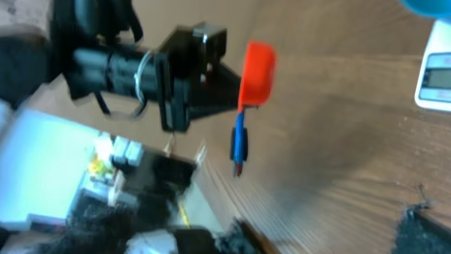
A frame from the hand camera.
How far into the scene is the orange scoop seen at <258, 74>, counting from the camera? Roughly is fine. Looks like 30 centimeters.
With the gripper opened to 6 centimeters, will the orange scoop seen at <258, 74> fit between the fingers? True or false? True
